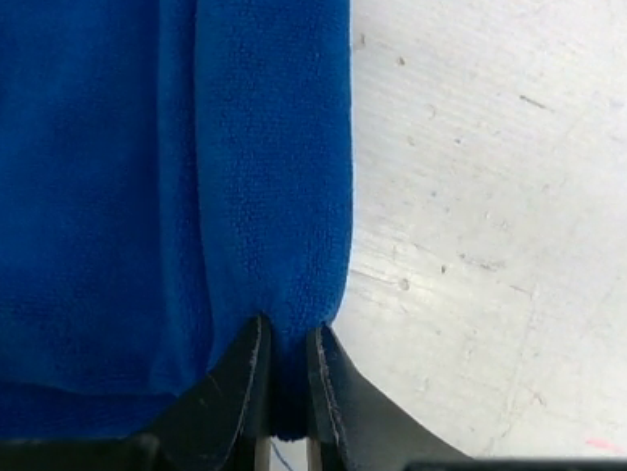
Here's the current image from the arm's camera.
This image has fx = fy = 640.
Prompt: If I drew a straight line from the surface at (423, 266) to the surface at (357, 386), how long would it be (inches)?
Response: 4.2 in

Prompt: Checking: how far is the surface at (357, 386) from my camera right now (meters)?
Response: 0.101 m

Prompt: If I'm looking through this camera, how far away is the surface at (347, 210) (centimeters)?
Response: 16.1 cm

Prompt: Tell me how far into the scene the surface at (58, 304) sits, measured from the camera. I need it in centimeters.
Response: 16.9 cm

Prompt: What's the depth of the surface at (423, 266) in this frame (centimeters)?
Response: 20.2 cm

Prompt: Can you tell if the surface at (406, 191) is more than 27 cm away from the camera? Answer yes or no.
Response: No

